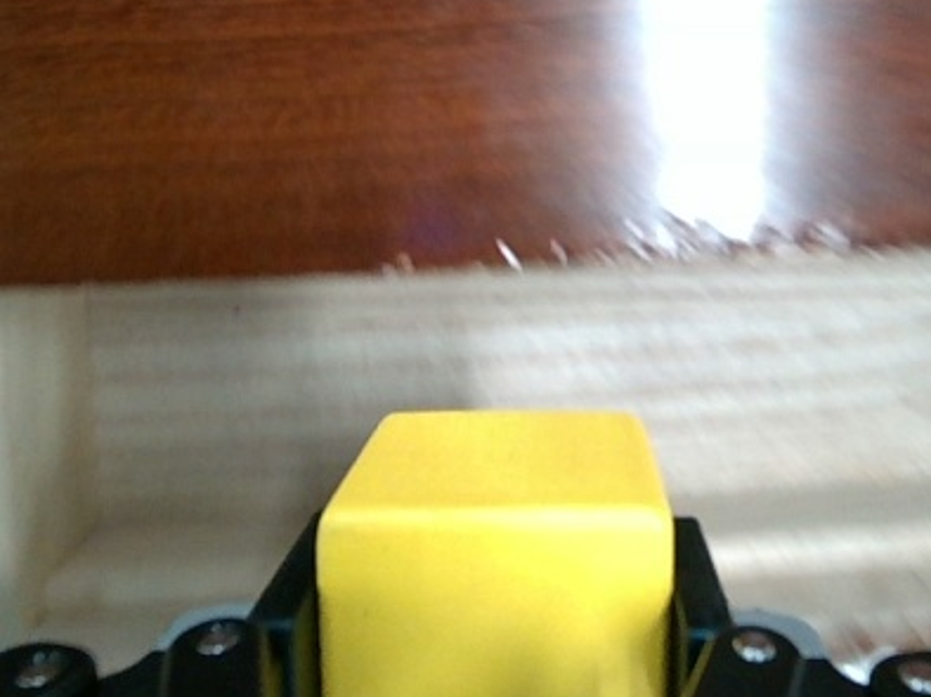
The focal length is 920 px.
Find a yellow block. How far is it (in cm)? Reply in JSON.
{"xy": [497, 542], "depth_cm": 12.7}
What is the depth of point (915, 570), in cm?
24.4
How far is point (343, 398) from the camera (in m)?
0.27
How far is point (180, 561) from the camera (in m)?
0.24
